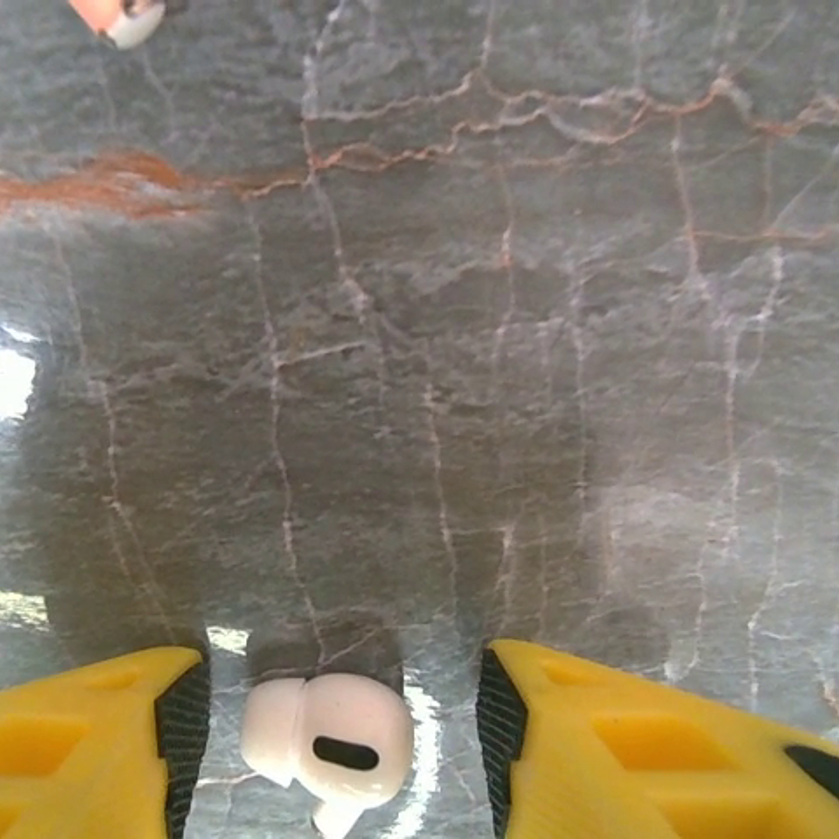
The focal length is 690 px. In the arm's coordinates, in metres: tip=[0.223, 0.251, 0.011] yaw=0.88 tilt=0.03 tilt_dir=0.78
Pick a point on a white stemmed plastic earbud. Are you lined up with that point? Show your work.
White stemmed plastic earbud: pixel (320, 743)
Going straight down, the gripper lands at: (338, 670)
Gap right in the picture ≈ -0.003 m
Gap up in the picture ≈ 0.000 m
Picture right, in the arm's axes = (cos(yaw), sin(yaw)) = (cos(0.88), sin(0.88)) = (0.637, 0.771)
Picture up, in the arm's axes = (-sin(yaw), cos(yaw)) = (-0.771, 0.637)
Move = gap right × picture right + gap up × picture up = -0.003 × (0.637, 0.771) + 0.000 × (-0.771, 0.637) = (-0.002, -0.002) m
New position = tip + move = (0.223, 0.251) + (-0.002, -0.002) = (0.221, 0.249) m
Distance to move = √((-0.002)² + (-0.002)²) = 0.003 m
Lined up (within 0.02 m)? 0.003 < 0.02, so yes
